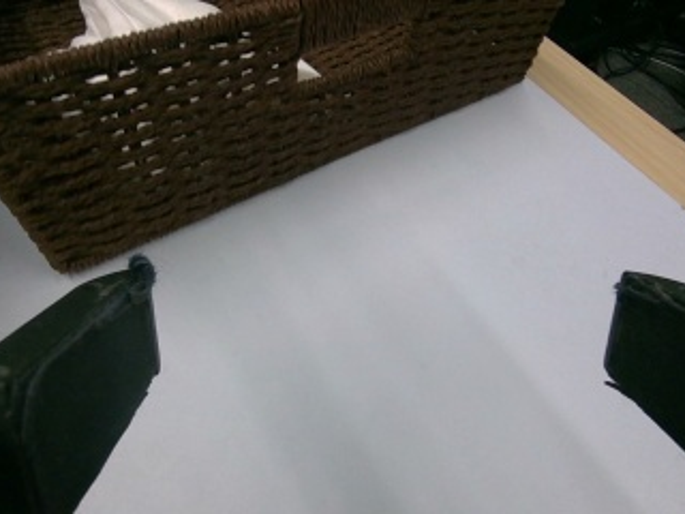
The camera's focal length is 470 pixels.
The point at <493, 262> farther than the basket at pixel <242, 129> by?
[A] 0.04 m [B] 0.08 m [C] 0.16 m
A
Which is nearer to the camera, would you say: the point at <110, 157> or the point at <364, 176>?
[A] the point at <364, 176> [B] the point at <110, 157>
B
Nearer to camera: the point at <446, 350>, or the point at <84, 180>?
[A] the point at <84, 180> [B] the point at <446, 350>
A
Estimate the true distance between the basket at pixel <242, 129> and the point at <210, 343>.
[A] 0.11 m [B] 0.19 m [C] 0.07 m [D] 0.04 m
A
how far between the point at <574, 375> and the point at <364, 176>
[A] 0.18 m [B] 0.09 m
A
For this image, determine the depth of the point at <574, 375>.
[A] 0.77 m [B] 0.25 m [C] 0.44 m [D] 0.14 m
B
